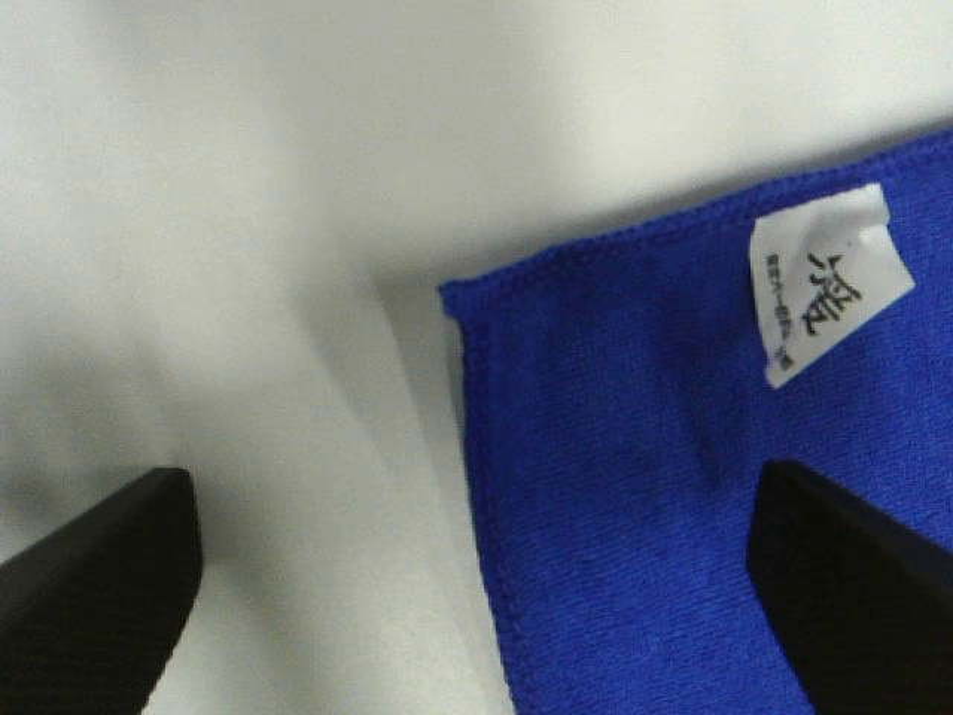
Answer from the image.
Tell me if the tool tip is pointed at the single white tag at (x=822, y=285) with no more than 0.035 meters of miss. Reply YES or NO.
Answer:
NO
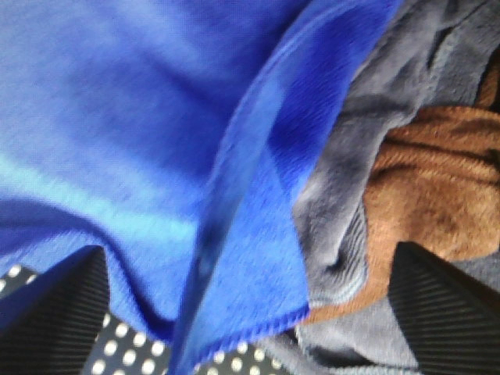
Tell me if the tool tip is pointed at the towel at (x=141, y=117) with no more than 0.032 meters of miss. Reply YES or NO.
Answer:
NO
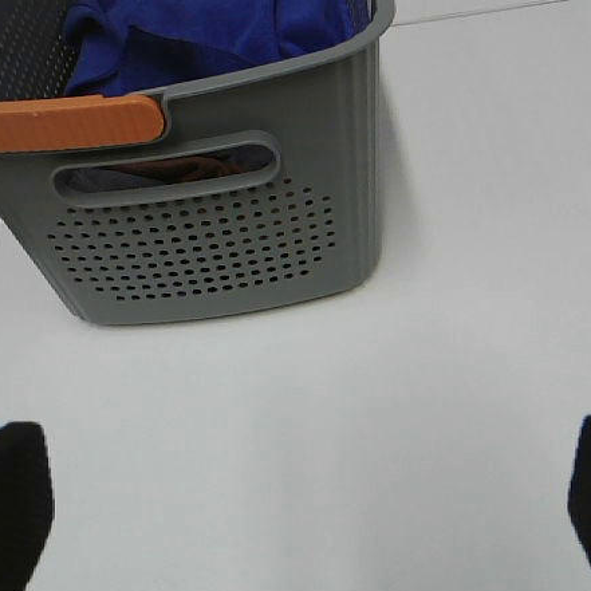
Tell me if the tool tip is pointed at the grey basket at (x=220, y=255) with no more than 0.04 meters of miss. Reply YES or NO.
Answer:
NO
